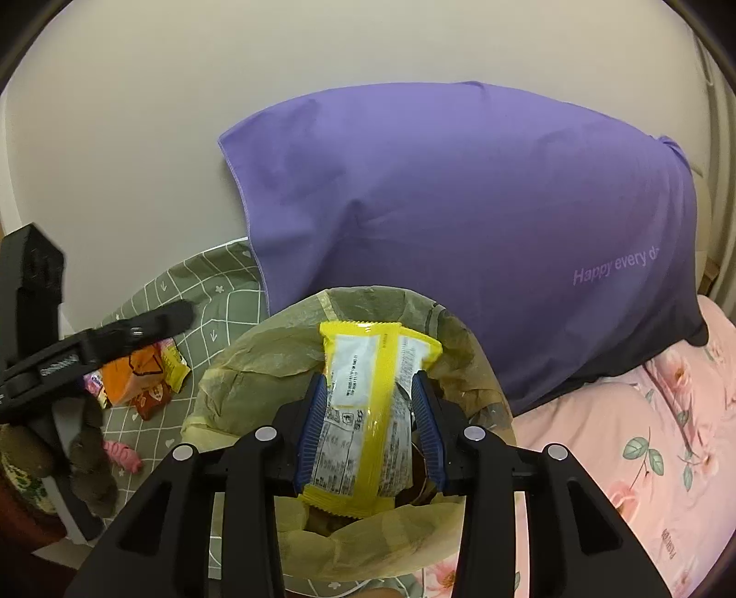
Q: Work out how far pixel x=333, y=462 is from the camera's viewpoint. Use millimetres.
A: 129 millimetres
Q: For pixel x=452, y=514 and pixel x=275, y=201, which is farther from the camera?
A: Pixel x=275, y=201
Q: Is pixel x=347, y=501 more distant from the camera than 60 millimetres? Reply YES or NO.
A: YES
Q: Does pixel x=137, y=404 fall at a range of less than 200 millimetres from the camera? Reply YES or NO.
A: NO
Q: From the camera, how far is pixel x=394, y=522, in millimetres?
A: 94 millimetres
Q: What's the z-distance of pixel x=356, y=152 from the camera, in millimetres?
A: 264 millimetres
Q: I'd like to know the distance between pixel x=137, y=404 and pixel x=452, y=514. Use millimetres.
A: 429 millimetres
